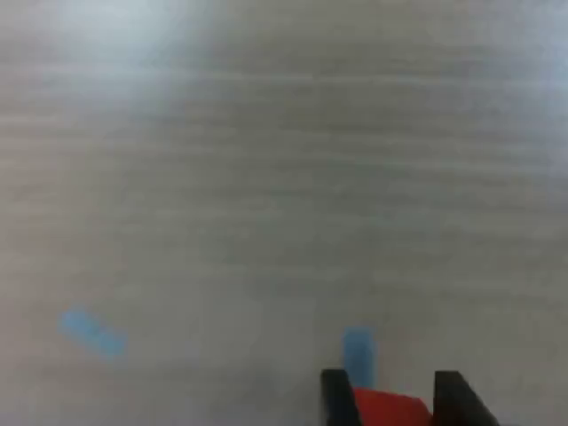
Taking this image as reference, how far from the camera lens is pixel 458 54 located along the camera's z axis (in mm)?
172

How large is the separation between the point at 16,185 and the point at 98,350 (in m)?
0.06

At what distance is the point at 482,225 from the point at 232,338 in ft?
0.31

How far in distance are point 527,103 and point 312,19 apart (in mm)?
73

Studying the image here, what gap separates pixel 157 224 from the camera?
0.602 ft

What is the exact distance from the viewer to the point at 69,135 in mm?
179

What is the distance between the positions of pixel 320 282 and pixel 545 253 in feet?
0.25

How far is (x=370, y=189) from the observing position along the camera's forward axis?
0.18m

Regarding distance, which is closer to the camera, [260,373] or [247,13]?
[247,13]

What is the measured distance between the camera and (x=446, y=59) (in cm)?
17.2

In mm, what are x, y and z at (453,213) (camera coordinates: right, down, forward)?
(57, 0, 181)

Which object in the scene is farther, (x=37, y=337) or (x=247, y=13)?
(x=37, y=337)

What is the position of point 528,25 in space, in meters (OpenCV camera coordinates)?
(0.076, -0.059, 0.170)

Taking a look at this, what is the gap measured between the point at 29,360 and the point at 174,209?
0.08 meters

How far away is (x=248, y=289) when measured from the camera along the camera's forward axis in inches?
7.36

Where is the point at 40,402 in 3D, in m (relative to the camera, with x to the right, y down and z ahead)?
(-0.087, 0.067, 0.196)

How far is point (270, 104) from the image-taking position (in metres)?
0.18

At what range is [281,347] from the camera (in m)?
0.19

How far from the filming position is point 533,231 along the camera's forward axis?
0.18 meters
